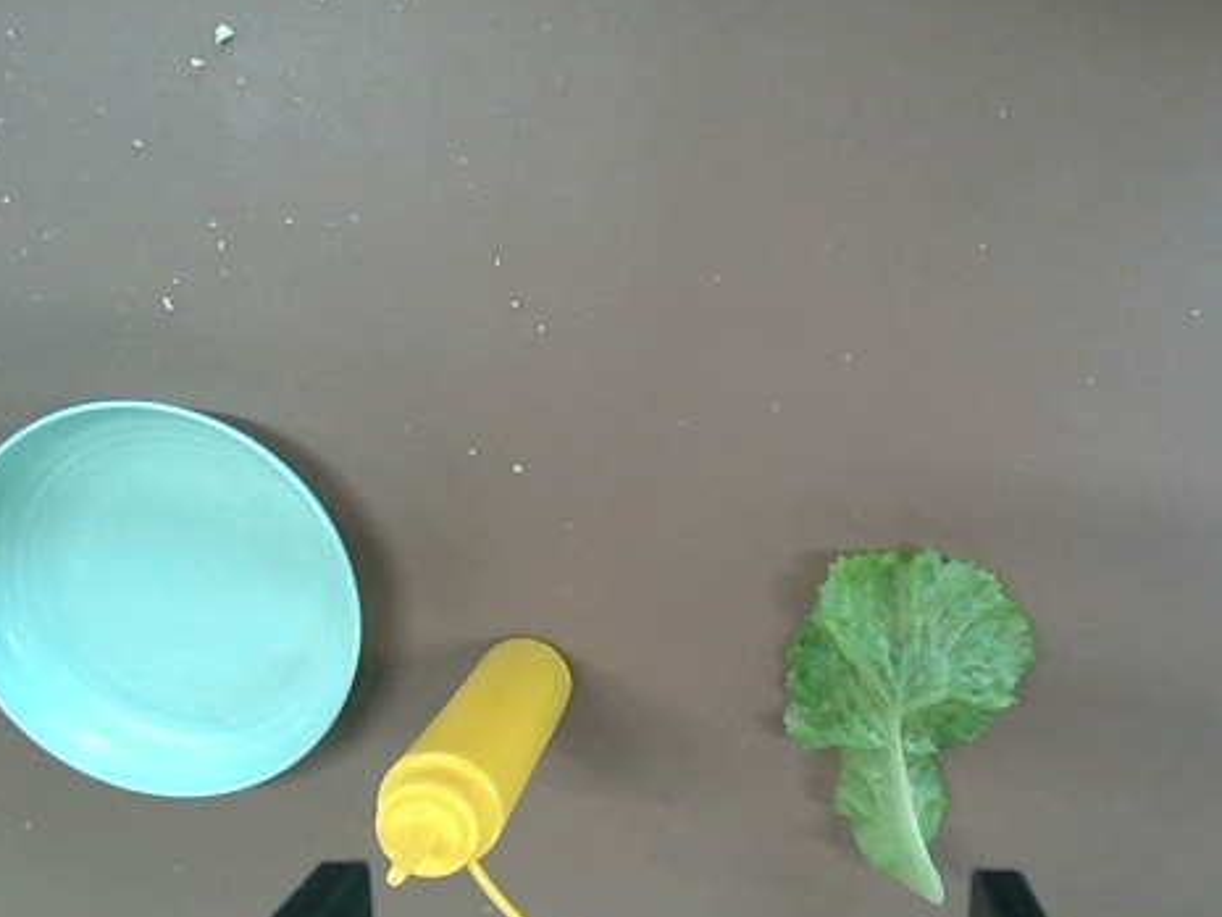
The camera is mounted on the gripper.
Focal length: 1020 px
Operator: Facing the lens head-on, would the mint-green plate at pixel (153, 597) be off to your left or right?
Robot: right
Operator: To move the mint-green plate at pixel (153, 597) toward the middle of the image, do I slide it right or left?
Robot: right
